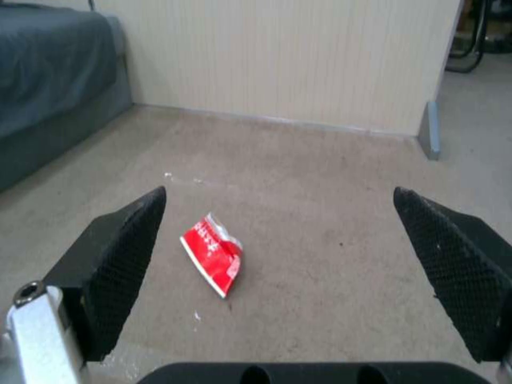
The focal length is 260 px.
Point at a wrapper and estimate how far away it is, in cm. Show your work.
Pixel: (214, 254)
Edge pixels: (193, 225), (236, 278)
Size in pixels = √((236 - 193)² + (278 - 225)²) = 68 px
True size ≈ 16.0 cm
Depth = focal length × true size / size in pixels = 260 × 16.0 / 68 = 61.2 cm
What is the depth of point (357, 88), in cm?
101.7
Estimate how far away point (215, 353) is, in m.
0.437
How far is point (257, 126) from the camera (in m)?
1.106
